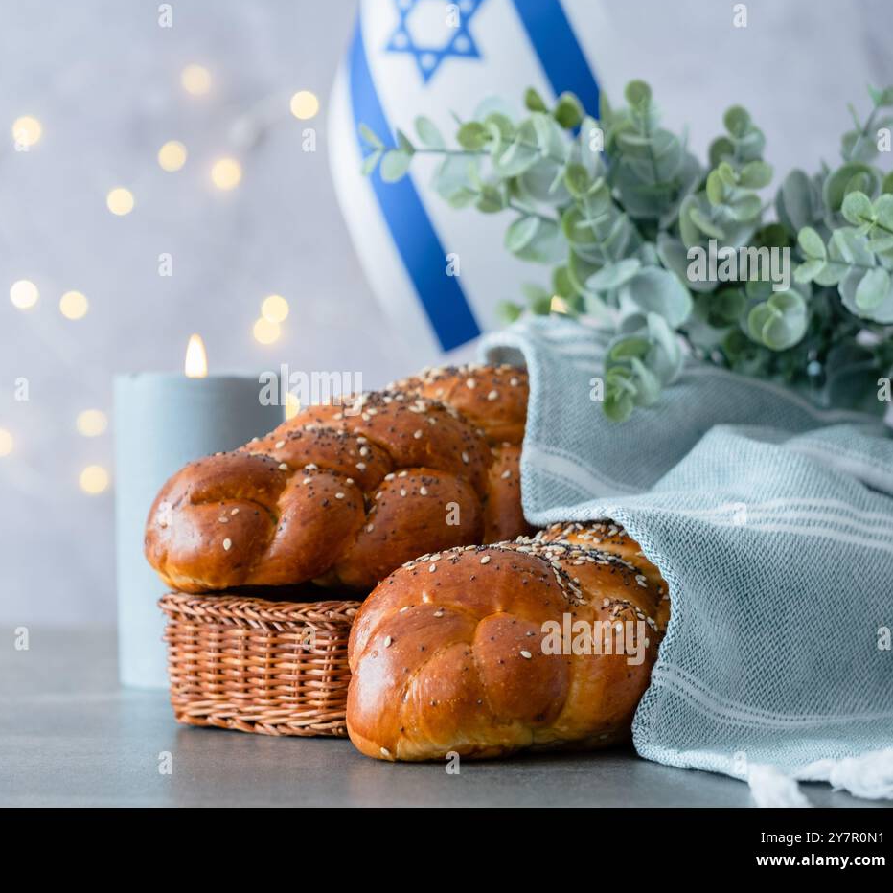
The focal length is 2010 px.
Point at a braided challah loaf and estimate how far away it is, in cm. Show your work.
Location: (352, 490)
Opposite edges: (147, 553), (520, 433)
Size in pixels = √((520 − 147)² + (553 − 433)²) = 392 px
Real size ≈ 19.5 cm
Distance from the camera = focal length × real size / size in pixels = 2010 × 19.5 / 392 = 100.0 cm
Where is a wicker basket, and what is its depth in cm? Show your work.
Location: (260, 663)
Opposite edges: (168, 648), (347, 675)
Size in pixels = √((347 − 168)² + (675 − 648)²) = 181 px
Real size ≈ 9.0 cm
Distance from the camera = focal length × real size / size in pixels = 2010 × 9.0 / 181 = 99.9 cm
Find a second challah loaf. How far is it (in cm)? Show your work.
Location: (506, 648)
Opposite edges: (349, 695), (666, 598)
Size in pixels = √((666 − 349)² + (695 − 598)²) = 332 px
Real size ≈ 14.9 cm
Distance from the camera = focal length × real size / size in pixels = 2010 × 14.9 / 332 = 90.2 cm
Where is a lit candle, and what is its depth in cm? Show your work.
Location: (145, 469)
Opposite edges: (120, 680), (199, 336)
Size in pixels = √((199 − 120)² + (680 − 336)²) = 353 px
Real size ≈ 20.3 cm
Distance from the camera = focal length × real size / size in pixels = 2010 × 20.3 / 353 = 115.6 cm
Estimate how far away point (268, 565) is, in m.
0.98
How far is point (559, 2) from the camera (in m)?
1.19
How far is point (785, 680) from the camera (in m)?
0.98
